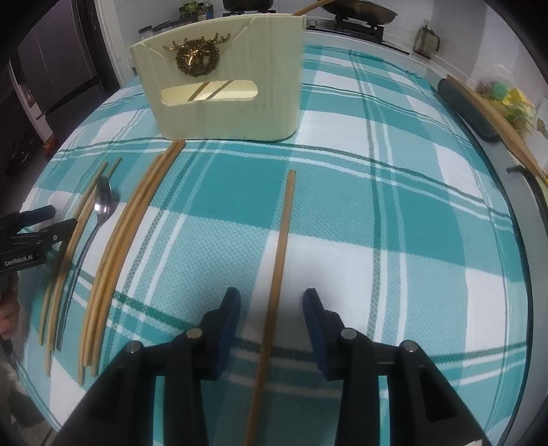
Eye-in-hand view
[INFO] pixel <433, 230> depth: 14.2 centimeters
[INFO] pixel <423, 197> range from camera: 15.7 centimeters
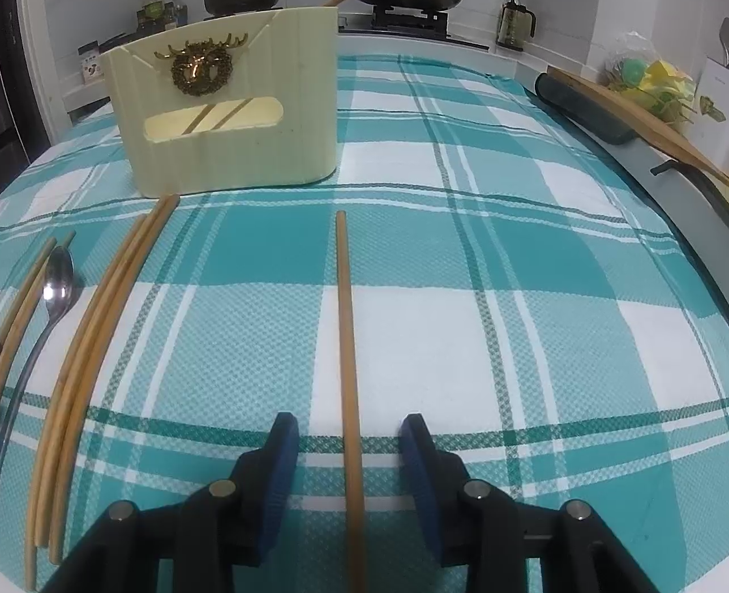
[INFO] pixel <269, 56> depth: 15.9 centimeters
[INFO] pixel <563, 432> range from camera: 12.1 centimeters
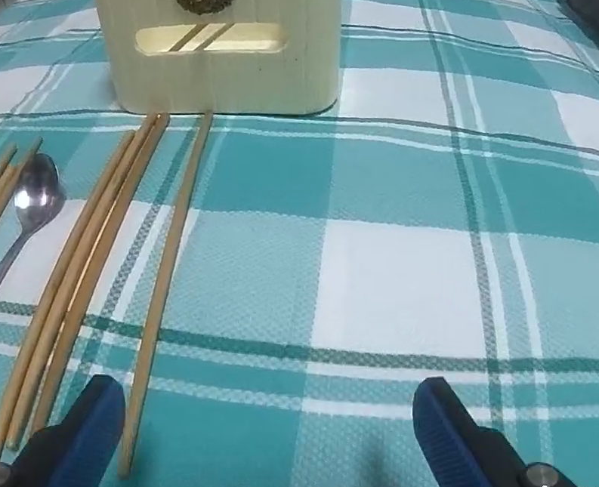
[INFO] pixel <288, 308> depth: 19.9 centimeters
[INFO] pixel <62, 60> range from camera: 37.9 centimeters
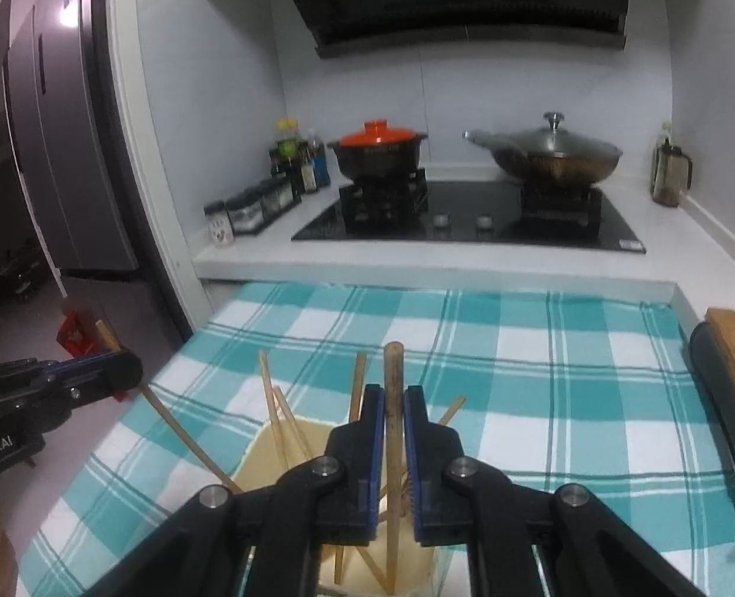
[INFO] pixel <628, 346> depth: 42.9 centimeters
[INFO] pixel <144, 64> range from camera: 55.9 centimeters
